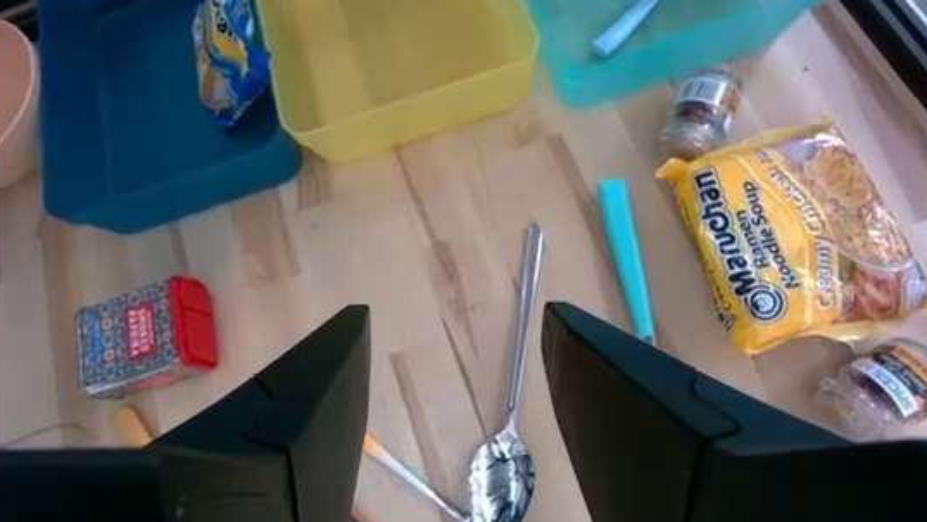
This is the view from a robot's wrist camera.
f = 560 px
What forward advance puts the fingertips level with the yellow ramen packet at pixel 815,273? Use a full sentence.

Depth-wise, along the approach, the yellow ramen packet at pixel 815,273 lies in front of the fingers by 19.9 cm.

Which way, and how far, should the hand shift sideways to be centered on the spoon at pixel 504,472? Use a full sentence.

Relative to the jaws, the side-to-side position of the spoon at pixel 504,472 is 4.4 cm right.

In the wrist view, how should the gripper be shifted to sit in line with the small jar at pixel 898,382? Use a full sentence.

Along its own axes, the gripper should go toward the small jar at pixel 898,382 by 25.2 cm right and 12.4 cm down.

How far in front of the tool tip does the spoon at pixel 504,472 sit along the gripper's pointing direction, ignoring sideways offset? Use a full sentence.

The along-axis distance from the fingertips to the spoon at pixel 504,472 works out to 17.4 cm.

Which way to the yellow ramen packet at pixel 815,273 from the tool tip, left or right? Use a full sentence.

With the gripper as reference, the yellow ramen packet at pixel 815,273 sits to the right.

Along the gripper's pointing direction, would the small jar at pixel 898,382 lie beyond a 20 cm advance? Answer yes or no.

no

Gripper-frame vertical error to the spoon at pixel 504,472? Use a full sentence.

According to the wrist camera, the spoon at pixel 504,472 sits relative to the claw's center line at 19.8 cm down.

